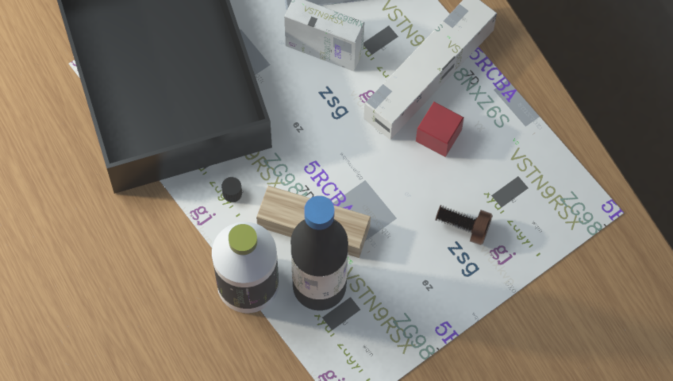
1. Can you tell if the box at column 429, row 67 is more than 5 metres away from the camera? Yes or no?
no
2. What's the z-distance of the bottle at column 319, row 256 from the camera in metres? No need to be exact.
1.8 metres
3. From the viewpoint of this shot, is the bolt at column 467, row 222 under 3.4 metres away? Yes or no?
yes
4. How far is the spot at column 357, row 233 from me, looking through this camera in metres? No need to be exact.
1.9 metres
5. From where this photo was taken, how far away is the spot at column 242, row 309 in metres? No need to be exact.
1.9 metres
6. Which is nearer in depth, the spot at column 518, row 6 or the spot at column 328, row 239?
the spot at column 328, row 239
